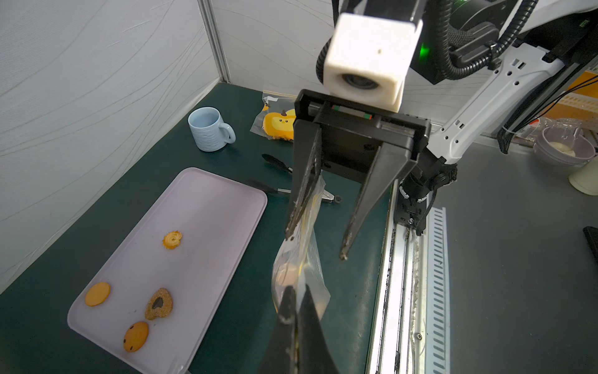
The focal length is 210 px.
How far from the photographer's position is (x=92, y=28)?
0.462 meters

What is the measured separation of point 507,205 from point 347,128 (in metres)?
0.633

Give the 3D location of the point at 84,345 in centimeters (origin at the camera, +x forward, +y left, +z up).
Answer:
(37.9, 38.2, -28.0)

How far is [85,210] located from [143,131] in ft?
0.813

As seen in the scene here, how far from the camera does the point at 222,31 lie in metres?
0.773

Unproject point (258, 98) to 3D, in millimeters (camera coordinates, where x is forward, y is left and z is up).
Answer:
(789, 142, 289)

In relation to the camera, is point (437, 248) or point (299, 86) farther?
point (299, 86)

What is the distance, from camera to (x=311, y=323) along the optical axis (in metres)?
0.071

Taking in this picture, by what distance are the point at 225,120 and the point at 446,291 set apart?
2.445 feet

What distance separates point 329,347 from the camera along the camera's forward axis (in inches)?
14.84

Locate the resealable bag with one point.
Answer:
(299, 269)

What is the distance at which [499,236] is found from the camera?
0.484m

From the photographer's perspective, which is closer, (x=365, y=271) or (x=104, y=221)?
(x=365, y=271)

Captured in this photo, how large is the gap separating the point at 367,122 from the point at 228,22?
814mm

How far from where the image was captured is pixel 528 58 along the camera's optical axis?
30.8cm

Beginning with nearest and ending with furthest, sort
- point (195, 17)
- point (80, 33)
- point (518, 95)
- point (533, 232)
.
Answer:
point (518, 95), point (80, 33), point (533, 232), point (195, 17)

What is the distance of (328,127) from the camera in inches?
6.07

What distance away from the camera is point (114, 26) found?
1.637ft

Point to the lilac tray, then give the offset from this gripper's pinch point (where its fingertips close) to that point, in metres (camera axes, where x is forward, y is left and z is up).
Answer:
[210, 206], offset (0.437, 0.217, -0.012)
